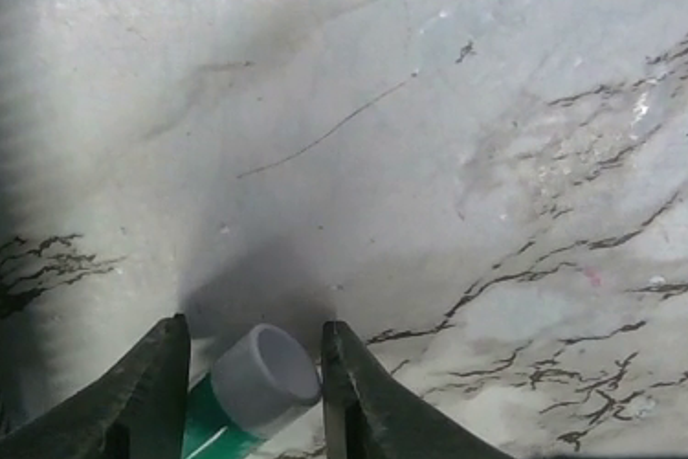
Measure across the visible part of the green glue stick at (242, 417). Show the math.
True size ≈ 1.8 cm
Edge pixels: (208, 373), (262, 443)
Size in pixels = sqrt((262 - 208)^2 + (443 - 373)^2) = 88 px
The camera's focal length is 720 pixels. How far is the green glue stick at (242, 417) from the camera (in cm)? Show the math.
Distance from the camera = focal length * true size / size in pixels = 720 * 1.8 / 88 = 14.7 cm
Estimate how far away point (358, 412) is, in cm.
9.6
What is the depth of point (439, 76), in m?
0.127
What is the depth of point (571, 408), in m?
0.155
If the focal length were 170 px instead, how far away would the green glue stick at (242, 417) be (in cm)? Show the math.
Distance from the camera = focal length * true size / size in pixels = 170 * 1.8 / 88 = 3.5 cm
